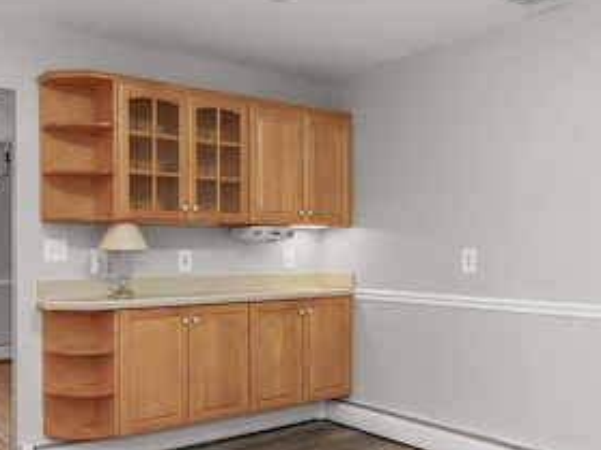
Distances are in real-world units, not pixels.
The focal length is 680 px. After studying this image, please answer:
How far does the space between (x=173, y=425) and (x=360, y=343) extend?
1.48 metres

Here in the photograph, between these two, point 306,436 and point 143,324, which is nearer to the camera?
point 143,324

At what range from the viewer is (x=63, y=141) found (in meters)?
3.77

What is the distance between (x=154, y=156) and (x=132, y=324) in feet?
3.13

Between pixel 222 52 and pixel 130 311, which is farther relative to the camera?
pixel 222 52

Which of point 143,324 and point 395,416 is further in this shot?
point 395,416

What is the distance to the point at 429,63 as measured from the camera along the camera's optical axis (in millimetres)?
4295

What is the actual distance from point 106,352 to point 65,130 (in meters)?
1.25

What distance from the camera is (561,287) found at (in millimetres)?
3560

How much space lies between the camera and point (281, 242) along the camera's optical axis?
483 centimetres

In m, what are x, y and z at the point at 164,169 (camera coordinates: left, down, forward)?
(0.79, -0.32, 3.91)

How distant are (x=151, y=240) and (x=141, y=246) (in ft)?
1.43

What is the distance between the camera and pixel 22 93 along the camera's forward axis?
3.62 m

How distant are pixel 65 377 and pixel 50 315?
0.36 m

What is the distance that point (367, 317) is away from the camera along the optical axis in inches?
184

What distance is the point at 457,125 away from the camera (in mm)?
4117

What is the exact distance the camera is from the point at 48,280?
12.2ft

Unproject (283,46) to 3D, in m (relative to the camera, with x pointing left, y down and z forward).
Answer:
(0.11, -1.09, 4.18)

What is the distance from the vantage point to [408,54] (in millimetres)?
4400

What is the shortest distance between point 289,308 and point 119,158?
4.86 ft

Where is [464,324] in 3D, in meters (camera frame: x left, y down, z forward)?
(-0.95, 0.58, 4.03)
